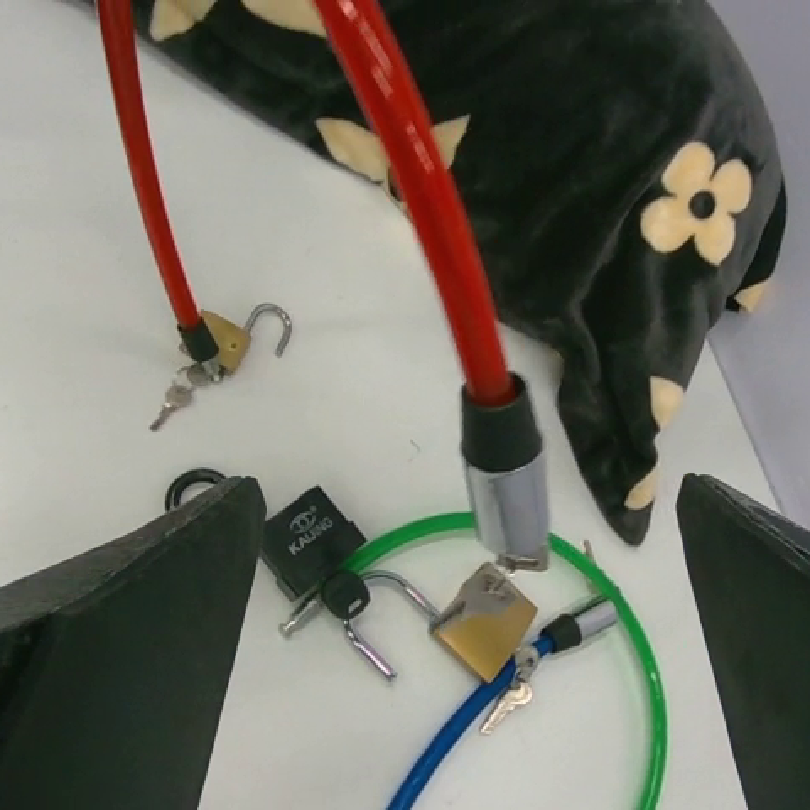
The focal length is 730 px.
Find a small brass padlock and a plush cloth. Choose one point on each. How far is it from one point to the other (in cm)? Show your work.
Small brass padlock: pixel (483, 623), depth ≈ 48.8 cm
Plush cloth: pixel (593, 93), depth ≈ 51.3 cm
Offset in the image plane ≈ 37.4 cm
Depth offset = 51.3 − 48.8 = 2.5 cm
Distance = √(offset in the image plane² + depth offset²) = √(37.4² + 2.5²) = 37.5 cm
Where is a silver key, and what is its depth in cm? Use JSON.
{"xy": [179, 395], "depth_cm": 45.2}
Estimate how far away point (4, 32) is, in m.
0.482
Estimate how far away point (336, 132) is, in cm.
57.0
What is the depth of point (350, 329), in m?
0.540
